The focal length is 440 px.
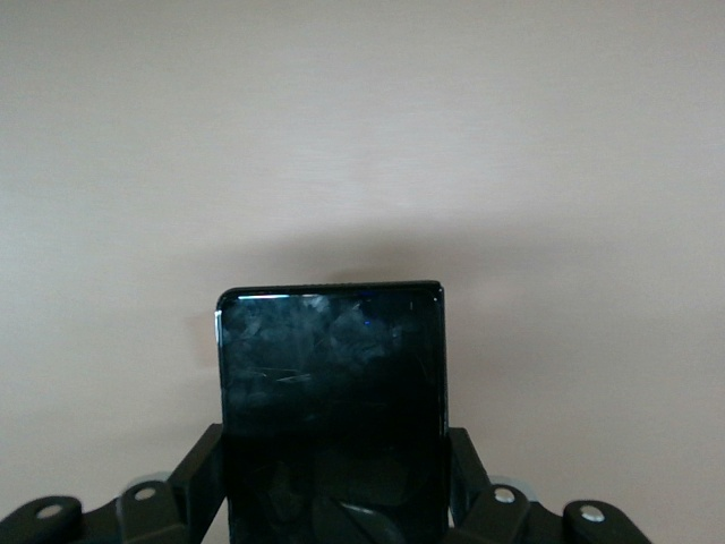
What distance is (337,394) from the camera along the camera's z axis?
0.135 m

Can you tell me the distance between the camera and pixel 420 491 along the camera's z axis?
136 mm

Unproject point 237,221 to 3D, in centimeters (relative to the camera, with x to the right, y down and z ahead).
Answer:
(-6.6, -2.9, 22.7)

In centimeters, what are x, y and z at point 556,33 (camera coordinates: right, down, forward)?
(9.2, -11.7, 20.9)

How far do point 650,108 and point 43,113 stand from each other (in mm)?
304

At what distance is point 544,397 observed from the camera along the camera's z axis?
23.6 cm

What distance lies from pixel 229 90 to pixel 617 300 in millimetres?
226

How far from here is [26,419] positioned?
0.806 feet

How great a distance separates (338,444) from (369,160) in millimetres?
140

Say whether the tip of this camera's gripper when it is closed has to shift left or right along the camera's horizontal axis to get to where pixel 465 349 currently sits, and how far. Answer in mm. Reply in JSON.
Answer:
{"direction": "right", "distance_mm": 63}

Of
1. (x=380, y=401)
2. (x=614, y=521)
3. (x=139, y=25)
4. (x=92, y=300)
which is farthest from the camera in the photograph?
(x=92, y=300)

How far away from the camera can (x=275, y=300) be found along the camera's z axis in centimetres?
13.5

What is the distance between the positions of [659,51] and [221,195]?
0.742 feet

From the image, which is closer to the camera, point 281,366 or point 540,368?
point 281,366

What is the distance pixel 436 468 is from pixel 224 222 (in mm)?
158

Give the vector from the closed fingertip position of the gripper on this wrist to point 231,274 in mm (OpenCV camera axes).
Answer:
(-60, -63, 66)

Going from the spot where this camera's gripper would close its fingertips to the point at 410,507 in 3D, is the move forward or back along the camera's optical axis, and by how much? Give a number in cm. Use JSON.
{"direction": "back", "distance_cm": 2.8}

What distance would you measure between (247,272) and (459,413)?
136 millimetres

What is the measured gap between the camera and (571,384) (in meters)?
0.234

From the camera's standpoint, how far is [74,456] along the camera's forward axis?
0.813 ft

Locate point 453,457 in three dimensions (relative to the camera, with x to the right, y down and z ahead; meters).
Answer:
(0.027, 0.055, 0.133)

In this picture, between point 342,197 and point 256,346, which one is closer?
point 256,346

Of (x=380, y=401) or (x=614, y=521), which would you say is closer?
(x=614, y=521)

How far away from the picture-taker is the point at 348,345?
134 millimetres

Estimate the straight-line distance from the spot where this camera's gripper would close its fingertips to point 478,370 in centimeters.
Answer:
10.0

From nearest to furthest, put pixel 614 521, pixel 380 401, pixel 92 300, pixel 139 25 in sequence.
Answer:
1. pixel 614 521
2. pixel 380 401
3. pixel 139 25
4. pixel 92 300

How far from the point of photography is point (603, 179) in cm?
21.9
